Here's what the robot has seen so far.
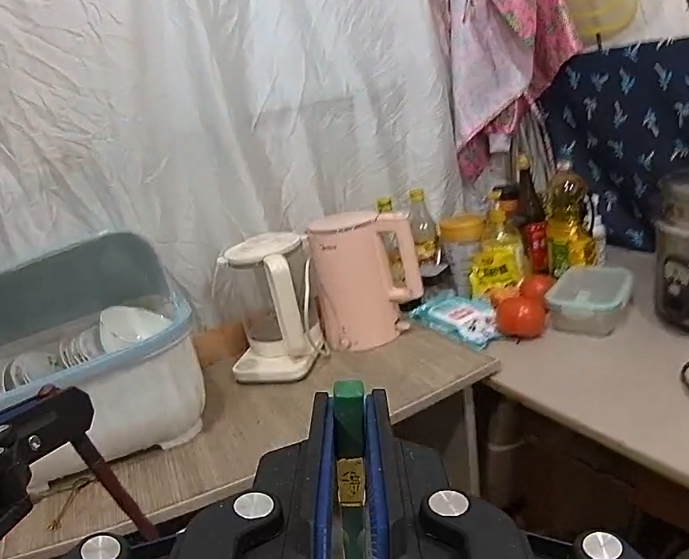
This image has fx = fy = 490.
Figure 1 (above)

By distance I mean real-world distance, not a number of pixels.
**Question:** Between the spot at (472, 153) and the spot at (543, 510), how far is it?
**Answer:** My estimate is 859 mm.

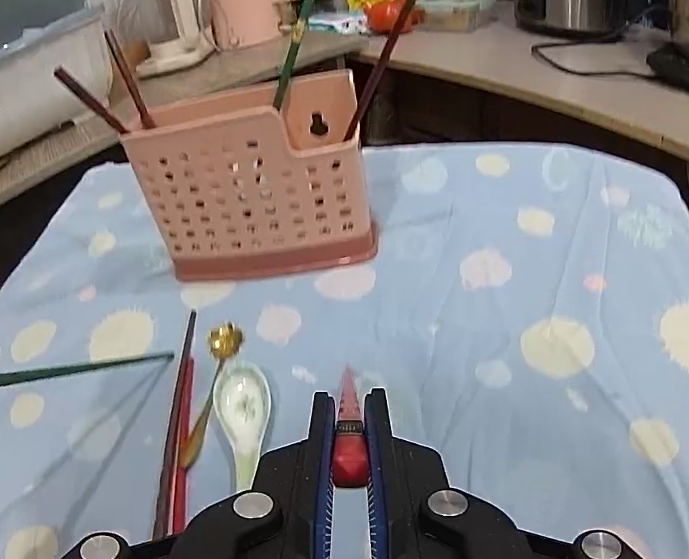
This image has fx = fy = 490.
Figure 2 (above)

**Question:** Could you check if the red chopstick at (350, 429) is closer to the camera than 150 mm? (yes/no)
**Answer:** Yes

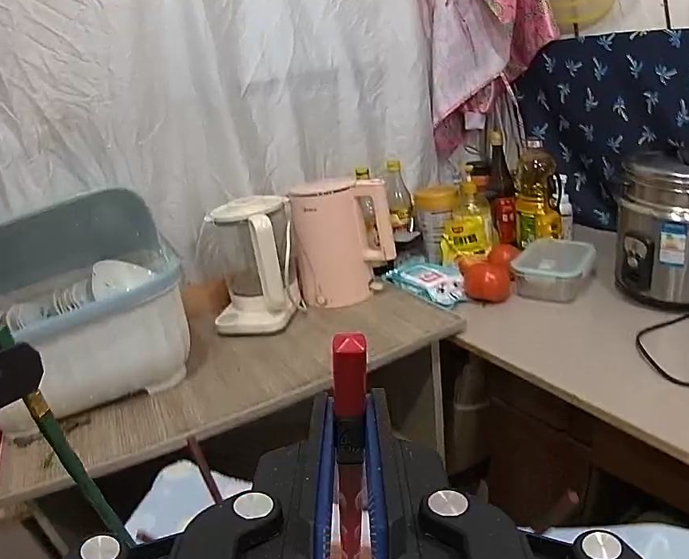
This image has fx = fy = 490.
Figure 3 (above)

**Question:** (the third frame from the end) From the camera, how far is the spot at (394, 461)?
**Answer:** Looks like 92 mm.

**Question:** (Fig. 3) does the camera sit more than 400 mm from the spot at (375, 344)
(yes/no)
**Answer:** Yes

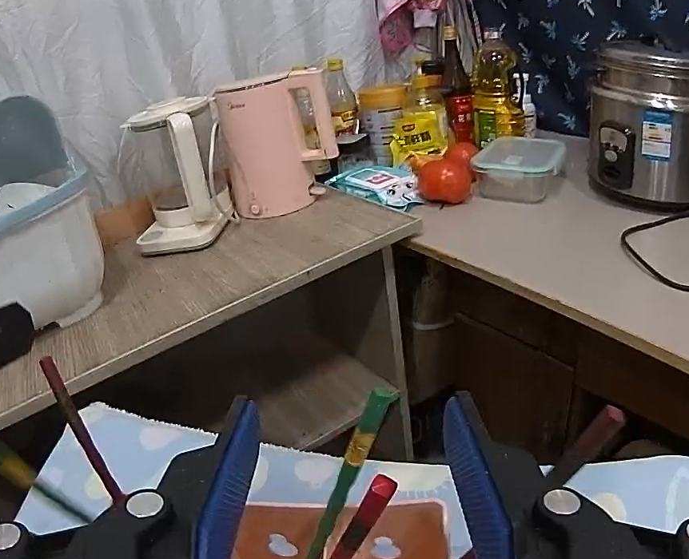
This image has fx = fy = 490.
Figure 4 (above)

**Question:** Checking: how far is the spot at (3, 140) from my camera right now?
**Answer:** It's roughly 603 mm from the lens.

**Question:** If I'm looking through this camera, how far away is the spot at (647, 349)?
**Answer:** Its depth is about 456 mm.

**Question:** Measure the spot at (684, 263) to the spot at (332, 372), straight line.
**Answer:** About 690 mm, straight-line.

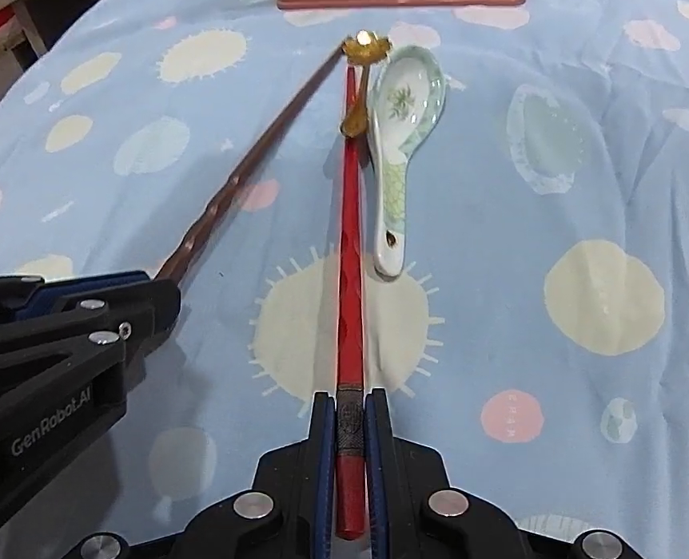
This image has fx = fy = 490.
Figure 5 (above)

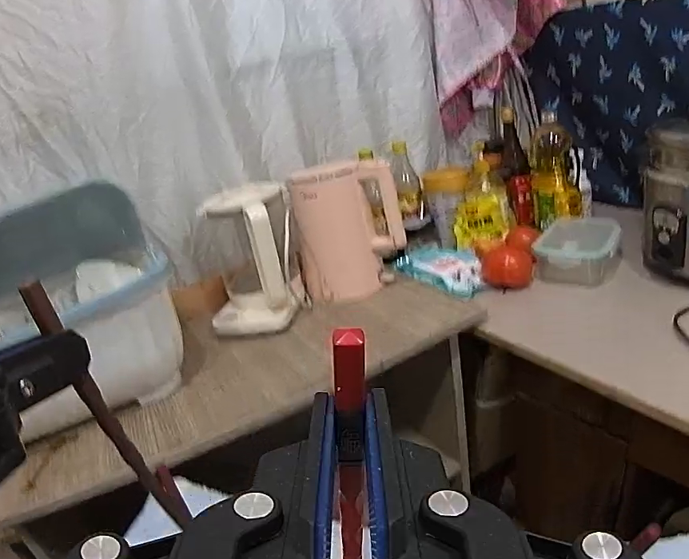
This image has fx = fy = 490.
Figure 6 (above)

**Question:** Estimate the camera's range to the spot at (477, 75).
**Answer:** The camera is 1115 mm from the spot at (477, 75).

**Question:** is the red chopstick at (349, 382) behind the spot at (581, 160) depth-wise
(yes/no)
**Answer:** No

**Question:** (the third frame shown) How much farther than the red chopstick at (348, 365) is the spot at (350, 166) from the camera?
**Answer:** 1037 mm more distance.

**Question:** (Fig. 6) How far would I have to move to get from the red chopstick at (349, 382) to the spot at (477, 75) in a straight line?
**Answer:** Straight line: 1177 mm.

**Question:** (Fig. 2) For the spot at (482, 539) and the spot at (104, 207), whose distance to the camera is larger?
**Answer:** It's the spot at (104, 207).

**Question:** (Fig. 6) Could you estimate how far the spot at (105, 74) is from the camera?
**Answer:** Close to 741 mm.

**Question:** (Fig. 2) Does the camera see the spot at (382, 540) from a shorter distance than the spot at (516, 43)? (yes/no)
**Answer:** Yes

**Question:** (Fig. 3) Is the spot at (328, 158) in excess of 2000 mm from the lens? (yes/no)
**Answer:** No

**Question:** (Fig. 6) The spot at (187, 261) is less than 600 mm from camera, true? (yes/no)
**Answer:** No

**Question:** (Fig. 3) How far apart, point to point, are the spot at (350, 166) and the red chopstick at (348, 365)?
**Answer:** About 1075 mm, straight-line.

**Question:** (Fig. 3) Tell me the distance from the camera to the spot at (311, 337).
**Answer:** Roughly 866 mm.

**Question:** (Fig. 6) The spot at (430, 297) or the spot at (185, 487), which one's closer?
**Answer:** The closer one is the spot at (185, 487).

